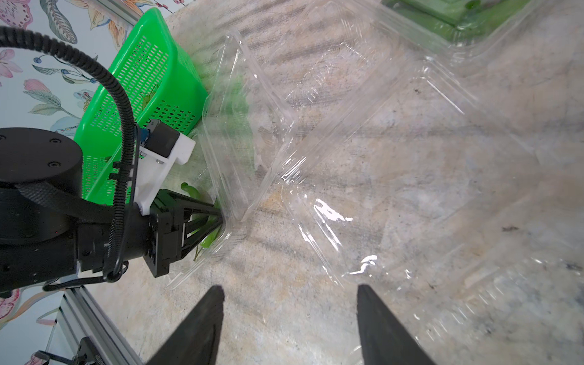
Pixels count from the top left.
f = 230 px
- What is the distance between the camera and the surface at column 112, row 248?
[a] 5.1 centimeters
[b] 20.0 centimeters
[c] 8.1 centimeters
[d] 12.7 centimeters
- b
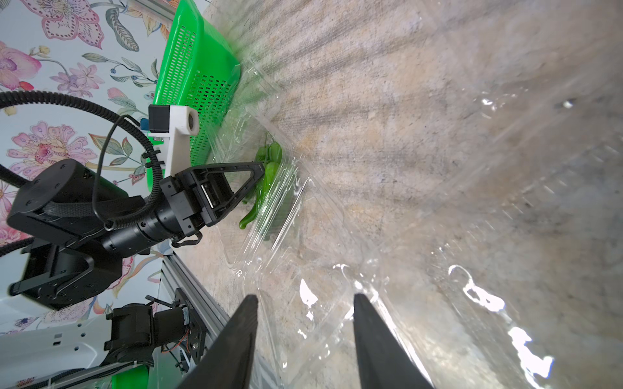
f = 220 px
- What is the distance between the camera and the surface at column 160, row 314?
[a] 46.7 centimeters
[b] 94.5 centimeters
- a
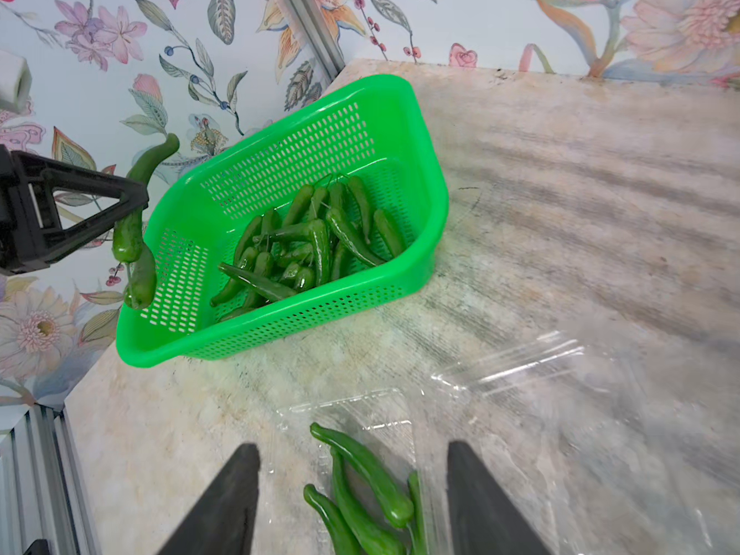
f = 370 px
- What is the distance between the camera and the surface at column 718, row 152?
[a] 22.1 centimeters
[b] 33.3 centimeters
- b
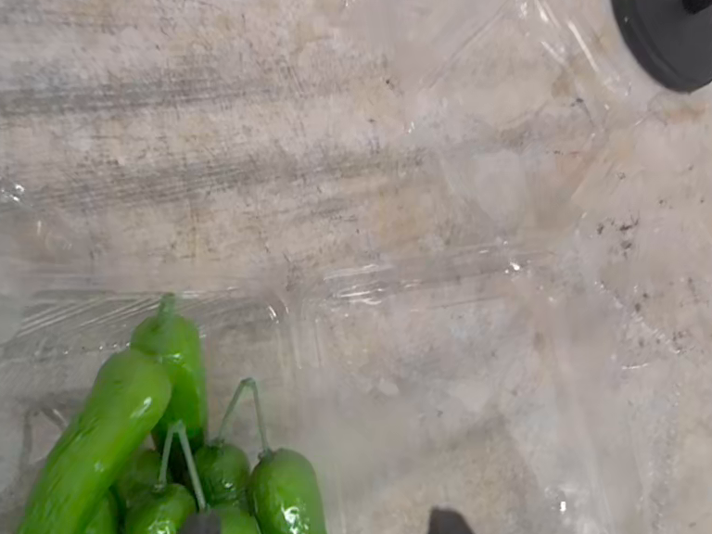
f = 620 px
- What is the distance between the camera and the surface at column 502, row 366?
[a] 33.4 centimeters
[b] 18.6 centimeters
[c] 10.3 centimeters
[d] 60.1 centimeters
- a
